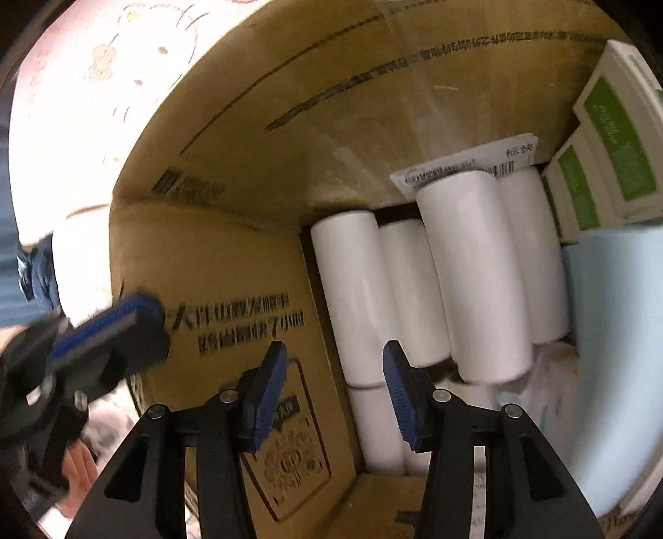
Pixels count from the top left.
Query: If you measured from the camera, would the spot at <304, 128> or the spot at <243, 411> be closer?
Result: the spot at <243, 411>
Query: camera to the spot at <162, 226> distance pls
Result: approximately 109 millimetres
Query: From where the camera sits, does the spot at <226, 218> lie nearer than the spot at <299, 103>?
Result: no
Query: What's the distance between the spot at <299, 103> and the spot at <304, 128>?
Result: approximately 15 millimetres
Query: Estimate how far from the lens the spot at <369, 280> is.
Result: approximately 160 millimetres
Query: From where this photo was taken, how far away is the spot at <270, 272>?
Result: approximately 164 millimetres
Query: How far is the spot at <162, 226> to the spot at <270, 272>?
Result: approximately 76 millimetres
